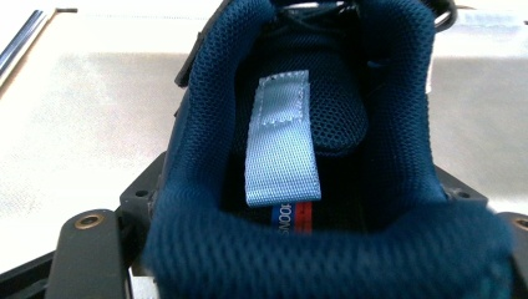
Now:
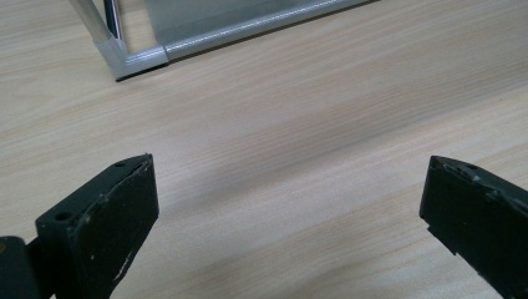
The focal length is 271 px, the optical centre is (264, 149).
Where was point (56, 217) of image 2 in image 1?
on the gripper
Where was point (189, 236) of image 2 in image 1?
out of view
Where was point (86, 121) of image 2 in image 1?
out of view
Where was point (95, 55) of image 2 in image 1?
out of view
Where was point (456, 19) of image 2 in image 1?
out of view
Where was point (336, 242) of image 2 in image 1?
out of view
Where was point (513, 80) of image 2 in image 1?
out of view
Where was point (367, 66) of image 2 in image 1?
out of view
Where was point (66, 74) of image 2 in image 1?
out of view
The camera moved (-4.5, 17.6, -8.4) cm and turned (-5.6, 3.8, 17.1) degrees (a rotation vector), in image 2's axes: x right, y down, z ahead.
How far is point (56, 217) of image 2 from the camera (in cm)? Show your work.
Match in image 1: it moves with the camera, so can't triangulate
Estimated depth ≈ 5.7 cm
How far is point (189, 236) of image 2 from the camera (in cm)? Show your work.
Match in image 1: out of view, so can't triangulate
Estimated depth ≈ 12.7 cm
